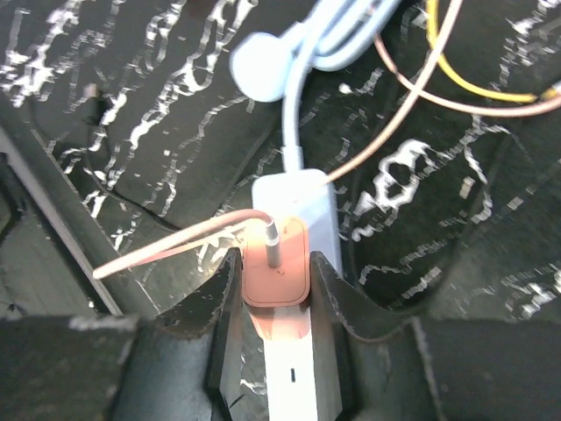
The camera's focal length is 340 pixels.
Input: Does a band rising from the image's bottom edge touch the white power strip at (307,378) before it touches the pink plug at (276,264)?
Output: yes
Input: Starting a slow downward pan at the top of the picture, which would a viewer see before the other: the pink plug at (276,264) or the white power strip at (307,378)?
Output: the pink plug
